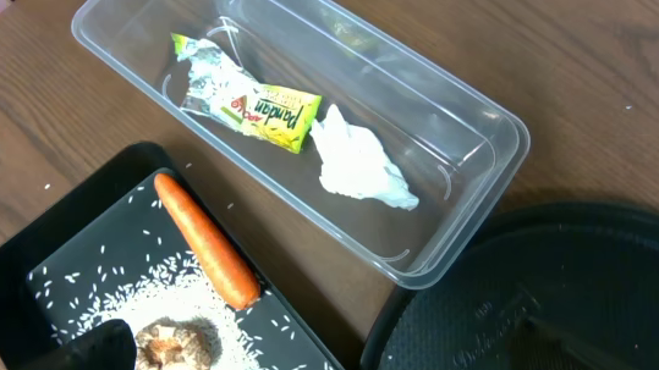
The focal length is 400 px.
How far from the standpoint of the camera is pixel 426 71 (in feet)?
0.906

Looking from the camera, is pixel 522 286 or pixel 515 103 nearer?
pixel 522 286

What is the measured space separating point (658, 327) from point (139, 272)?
0.413 metres

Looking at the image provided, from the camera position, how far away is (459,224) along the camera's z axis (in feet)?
0.880

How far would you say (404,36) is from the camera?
1.276ft

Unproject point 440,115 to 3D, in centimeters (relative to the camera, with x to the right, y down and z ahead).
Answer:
(8.8, -5.5, 31.7)

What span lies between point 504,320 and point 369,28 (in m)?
0.241

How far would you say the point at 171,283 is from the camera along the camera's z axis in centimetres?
32.5

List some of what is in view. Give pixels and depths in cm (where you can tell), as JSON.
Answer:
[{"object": "white tissue", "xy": [362, 167], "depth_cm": 31.7}, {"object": "carrot", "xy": [208, 241], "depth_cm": 31.4}, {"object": "shallow black tray", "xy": [1, 270], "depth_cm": 31.6}, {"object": "clear box", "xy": [515, 137]}, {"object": "yellow-green wrapper", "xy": [264, 105], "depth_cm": 35.2}]

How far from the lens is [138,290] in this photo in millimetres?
325

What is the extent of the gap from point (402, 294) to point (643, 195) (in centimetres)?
22.1

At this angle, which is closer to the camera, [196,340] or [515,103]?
[196,340]

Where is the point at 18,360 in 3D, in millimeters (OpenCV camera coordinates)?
(-236, 134, 289)

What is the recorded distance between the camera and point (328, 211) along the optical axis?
13.41 inches

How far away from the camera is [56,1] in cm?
42.3

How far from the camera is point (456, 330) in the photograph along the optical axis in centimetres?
30.5

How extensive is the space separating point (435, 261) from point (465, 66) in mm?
211

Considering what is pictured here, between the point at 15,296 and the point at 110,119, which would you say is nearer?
the point at 15,296
